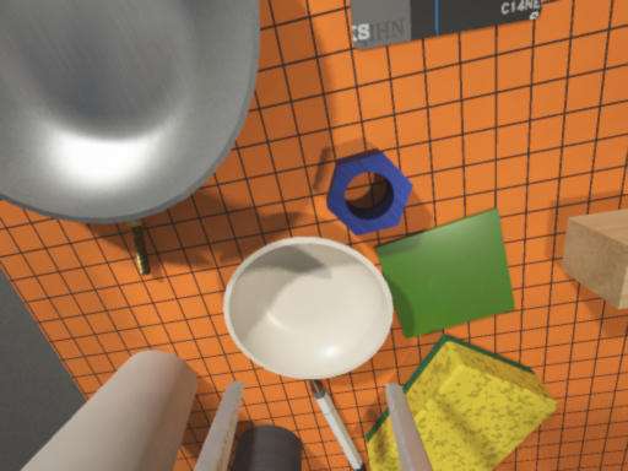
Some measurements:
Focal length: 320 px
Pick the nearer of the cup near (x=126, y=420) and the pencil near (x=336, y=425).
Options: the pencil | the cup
the cup

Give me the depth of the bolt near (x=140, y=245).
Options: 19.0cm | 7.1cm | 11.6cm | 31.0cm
19.0cm

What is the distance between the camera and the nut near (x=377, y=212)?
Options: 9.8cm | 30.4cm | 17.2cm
17.2cm

